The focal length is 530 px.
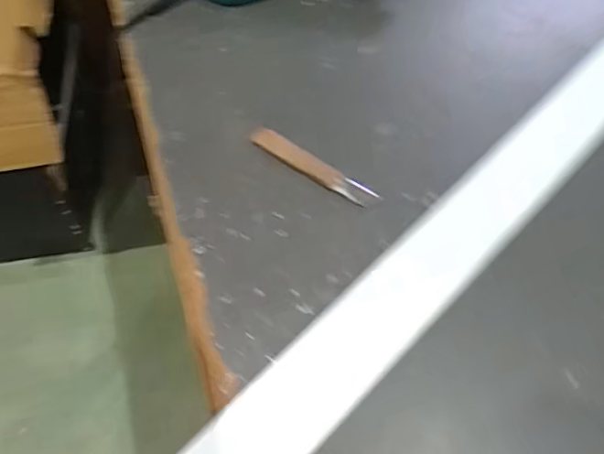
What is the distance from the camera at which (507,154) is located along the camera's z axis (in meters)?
0.49

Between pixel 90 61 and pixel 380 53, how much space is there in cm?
99.2

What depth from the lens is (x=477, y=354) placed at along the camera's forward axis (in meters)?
0.40

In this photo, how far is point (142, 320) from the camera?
126.0cm

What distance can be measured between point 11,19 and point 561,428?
1.07 meters

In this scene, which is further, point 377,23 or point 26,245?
point 26,245

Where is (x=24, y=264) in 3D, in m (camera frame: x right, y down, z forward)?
(-0.691, 0.095, 1.315)

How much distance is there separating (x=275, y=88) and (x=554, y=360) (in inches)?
14.68

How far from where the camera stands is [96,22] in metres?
1.26

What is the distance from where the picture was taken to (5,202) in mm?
1135

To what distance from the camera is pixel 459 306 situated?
41.0 cm

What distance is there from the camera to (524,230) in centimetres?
44.2

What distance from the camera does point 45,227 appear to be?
1.23m

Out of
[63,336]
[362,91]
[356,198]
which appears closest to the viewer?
[356,198]

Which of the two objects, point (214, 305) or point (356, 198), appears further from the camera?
point (356, 198)

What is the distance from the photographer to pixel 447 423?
0.38 m

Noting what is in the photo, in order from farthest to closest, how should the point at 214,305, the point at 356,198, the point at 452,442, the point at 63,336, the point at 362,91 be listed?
the point at 63,336 > the point at 362,91 > the point at 356,198 > the point at 214,305 > the point at 452,442

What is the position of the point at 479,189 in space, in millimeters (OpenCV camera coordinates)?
(155, -33, 463)

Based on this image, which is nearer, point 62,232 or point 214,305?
point 214,305

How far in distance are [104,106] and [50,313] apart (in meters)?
0.56

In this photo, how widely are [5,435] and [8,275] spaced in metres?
0.39

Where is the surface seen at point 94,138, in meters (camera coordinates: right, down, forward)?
(-0.576, -0.245, 1.467)

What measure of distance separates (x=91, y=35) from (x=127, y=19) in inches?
28.48
